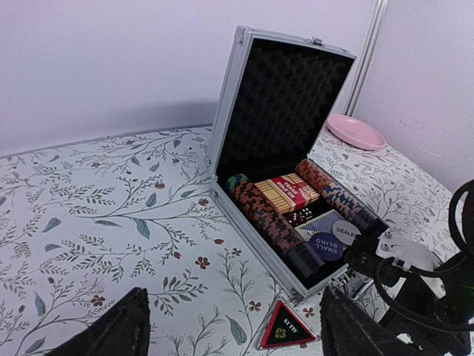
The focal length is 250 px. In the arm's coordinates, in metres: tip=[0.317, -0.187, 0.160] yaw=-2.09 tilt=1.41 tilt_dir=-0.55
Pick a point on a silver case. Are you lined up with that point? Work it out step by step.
Silver case: at (267, 256)
Where the gripper would land if it went straight down: below the image
Gap right in the image ≈ 0.062 m
Gap up in the image ≈ 0.130 m
Image right, in the arm's axes = (cos(yaw), sin(yaw)) = (cos(-2.09), sin(-2.09)) = (-0.496, -0.868)
Image up, in the arm's axes = (-sin(yaw), cos(yaw)) = (0.868, -0.496)
Move = gap right × image right + gap up × image up = 0.062 × (-0.496, -0.868) + 0.130 × (0.868, -0.496) = (0.082, -0.118) m
Goal = tip + move = (0.317, -0.187) + (0.082, -0.118) = (0.399, -0.305) m
Distance to move = √(0.082² + (-0.118)²) = 0.144 m
Lined up (within 0.02 m)? 0.144 ≥ 0.02, so no
